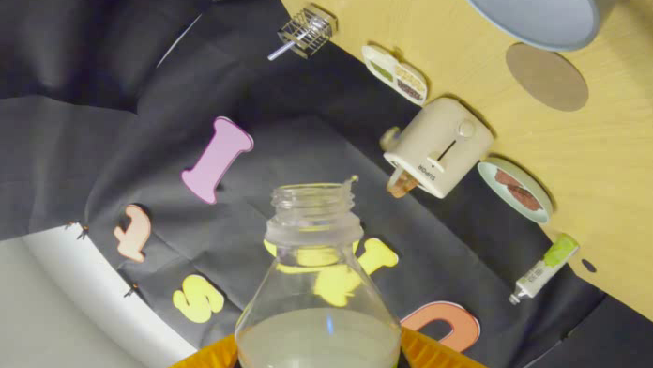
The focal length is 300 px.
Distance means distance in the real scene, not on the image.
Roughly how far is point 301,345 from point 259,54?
0.931 meters

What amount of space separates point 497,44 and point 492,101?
6.73 inches

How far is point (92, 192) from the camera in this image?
1.083 metres

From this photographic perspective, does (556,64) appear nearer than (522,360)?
Yes

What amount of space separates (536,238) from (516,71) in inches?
23.75

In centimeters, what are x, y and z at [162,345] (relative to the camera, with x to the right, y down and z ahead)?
(-89.4, 98.6, 123.1)

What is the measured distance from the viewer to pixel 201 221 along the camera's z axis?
995 mm

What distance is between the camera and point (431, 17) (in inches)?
14.45

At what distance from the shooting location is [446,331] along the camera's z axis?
81.1cm

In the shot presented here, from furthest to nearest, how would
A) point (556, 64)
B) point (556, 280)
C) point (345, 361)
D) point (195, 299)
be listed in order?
1. point (195, 299)
2. point (556, 280)
3. point (556, 64)
4. point (345, 361)

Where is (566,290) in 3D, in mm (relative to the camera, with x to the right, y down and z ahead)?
(757, 364, 658)

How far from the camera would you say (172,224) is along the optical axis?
1035mm

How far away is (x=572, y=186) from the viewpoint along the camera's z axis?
43.0cm

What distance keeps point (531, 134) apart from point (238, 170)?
797mm

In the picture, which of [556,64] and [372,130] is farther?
[372,130]

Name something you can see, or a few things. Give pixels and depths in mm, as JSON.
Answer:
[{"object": "open bottle", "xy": [319, 346], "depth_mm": 83}, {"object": "coaster", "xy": [546, 77], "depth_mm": 284}]

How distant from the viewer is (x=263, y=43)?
0.825 metres

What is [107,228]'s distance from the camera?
1.148 meters
